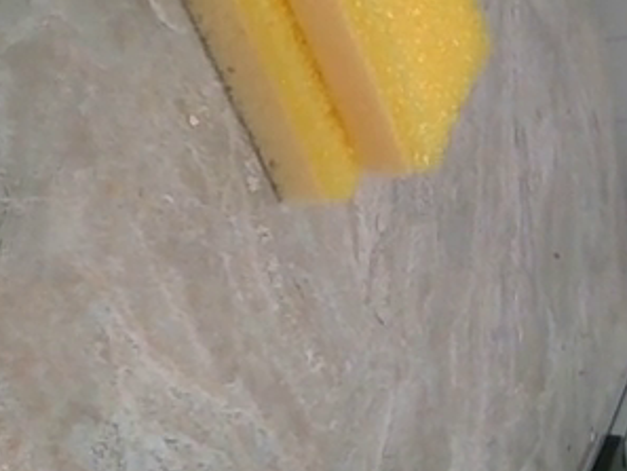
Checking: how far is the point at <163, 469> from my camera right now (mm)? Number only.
204
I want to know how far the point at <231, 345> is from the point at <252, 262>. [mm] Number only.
24
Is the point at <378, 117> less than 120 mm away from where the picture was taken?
No.
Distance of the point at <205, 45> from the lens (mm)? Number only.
217
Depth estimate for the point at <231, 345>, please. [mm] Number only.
227
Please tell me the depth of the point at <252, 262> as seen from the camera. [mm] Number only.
235
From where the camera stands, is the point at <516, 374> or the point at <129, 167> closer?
point at <129, 167>
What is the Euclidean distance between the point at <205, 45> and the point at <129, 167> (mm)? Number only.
44
